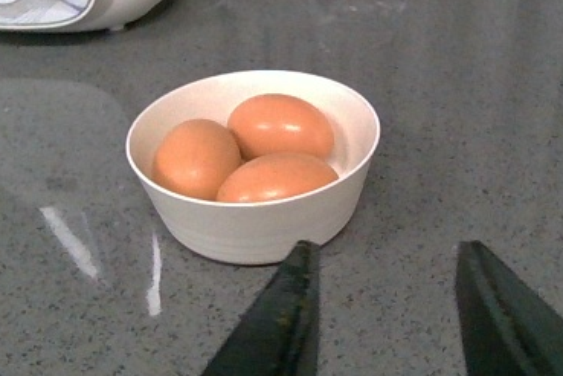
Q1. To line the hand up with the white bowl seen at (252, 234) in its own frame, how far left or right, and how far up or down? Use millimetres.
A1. left: 39, down: 96

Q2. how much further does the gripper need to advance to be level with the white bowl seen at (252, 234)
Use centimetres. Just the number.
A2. 11.7

